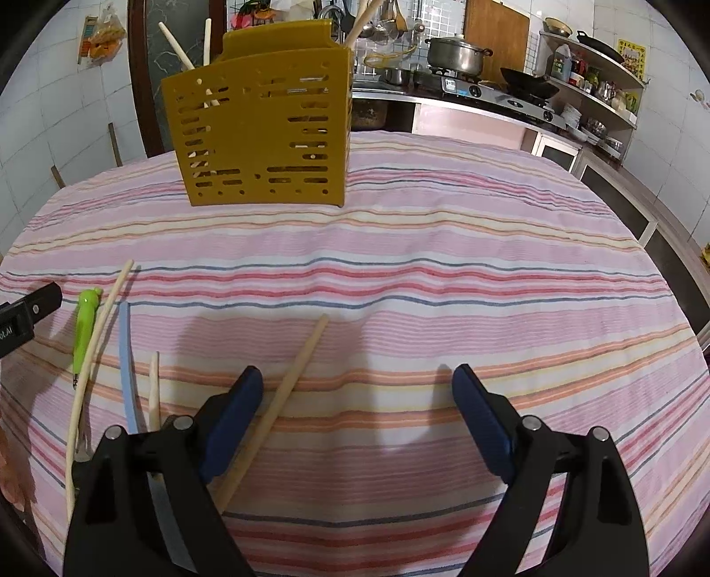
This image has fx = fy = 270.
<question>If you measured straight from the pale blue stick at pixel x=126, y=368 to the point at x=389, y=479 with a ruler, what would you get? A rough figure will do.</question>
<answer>15cm</answer>
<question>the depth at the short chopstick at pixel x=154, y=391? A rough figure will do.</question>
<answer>10cm</answer>
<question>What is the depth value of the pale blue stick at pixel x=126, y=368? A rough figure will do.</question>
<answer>11cm</answer>
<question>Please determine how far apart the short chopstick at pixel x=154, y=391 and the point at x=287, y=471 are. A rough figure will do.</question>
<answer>8cm</answer>
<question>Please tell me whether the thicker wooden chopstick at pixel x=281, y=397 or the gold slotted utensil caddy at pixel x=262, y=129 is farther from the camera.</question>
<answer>the gold slotted utensil caddy</answer>
